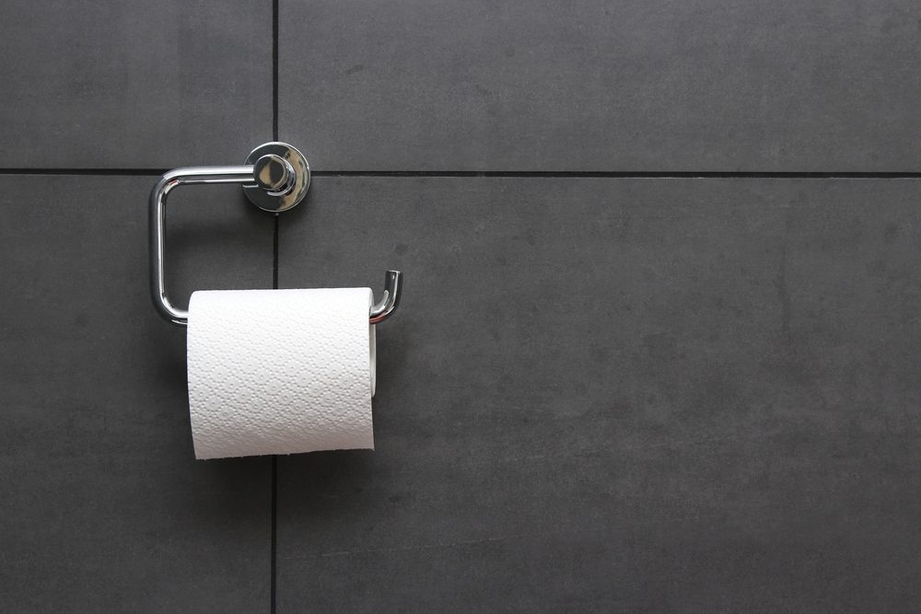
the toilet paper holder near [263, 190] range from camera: 0.566 m
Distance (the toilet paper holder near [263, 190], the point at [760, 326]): 0.311 m
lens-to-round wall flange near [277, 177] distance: 0.558 m
